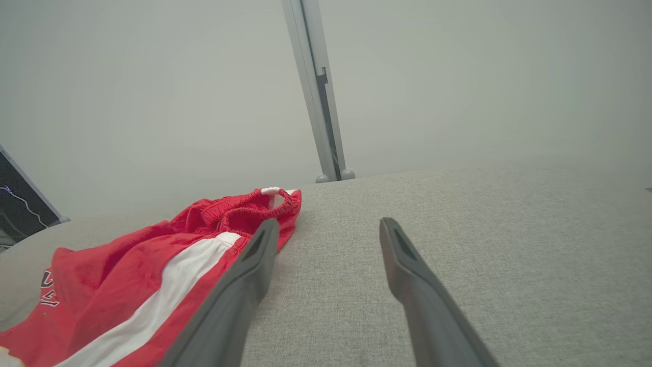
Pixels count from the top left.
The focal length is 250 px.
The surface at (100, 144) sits 72 cm from the camera.
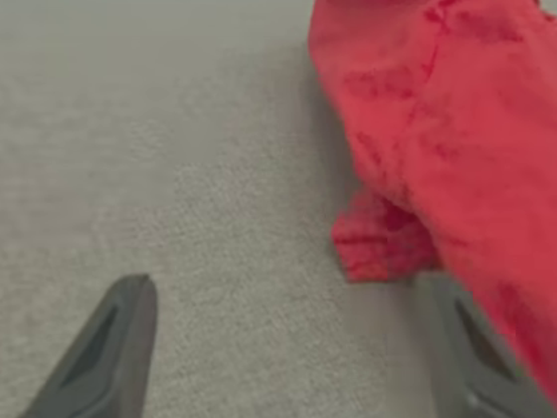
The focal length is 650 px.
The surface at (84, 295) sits 21 cm from the camera.
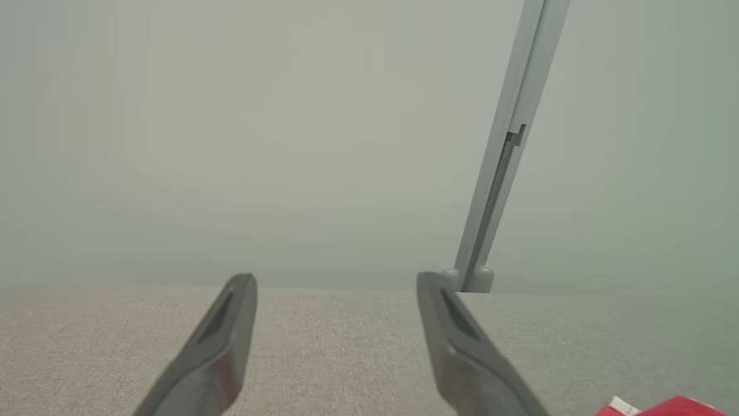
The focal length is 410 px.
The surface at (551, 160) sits 72 cm from the camera.
